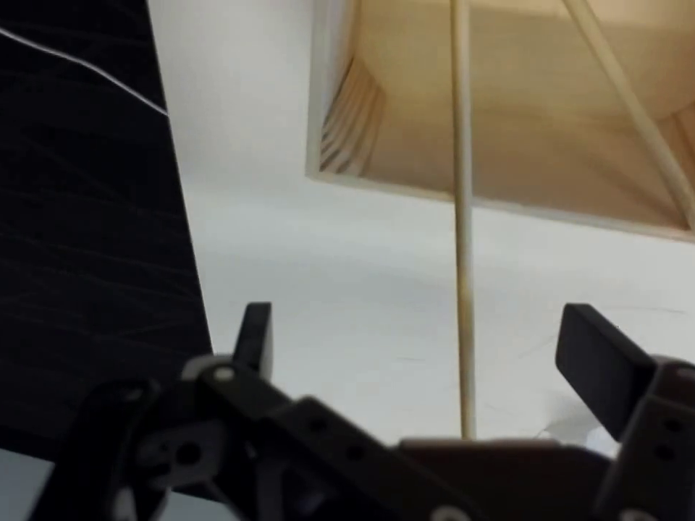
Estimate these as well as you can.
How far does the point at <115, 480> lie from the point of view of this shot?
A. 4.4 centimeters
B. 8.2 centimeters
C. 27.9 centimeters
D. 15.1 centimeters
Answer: B. 8.2 centimeters
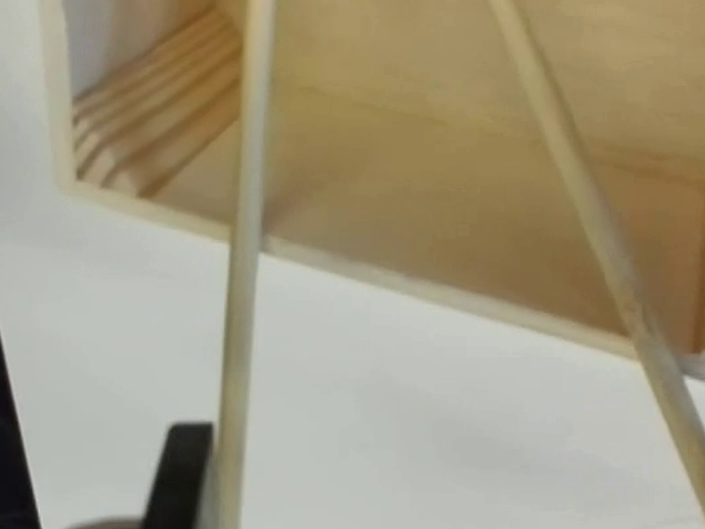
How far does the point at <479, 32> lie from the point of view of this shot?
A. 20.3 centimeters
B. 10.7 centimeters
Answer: A. 20.3 centimeters
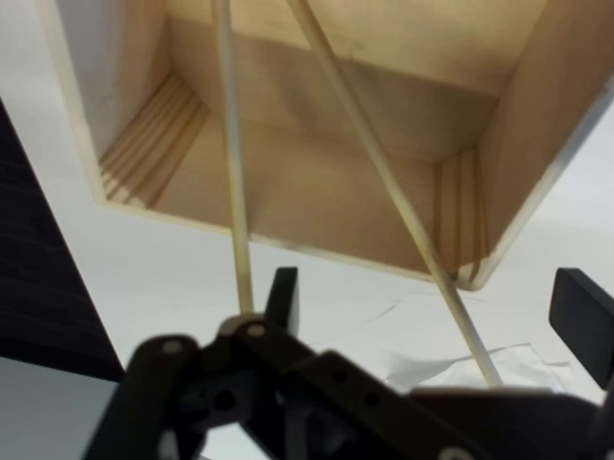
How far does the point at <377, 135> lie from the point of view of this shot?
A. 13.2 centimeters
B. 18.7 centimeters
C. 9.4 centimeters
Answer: B. 18.7 centimeters
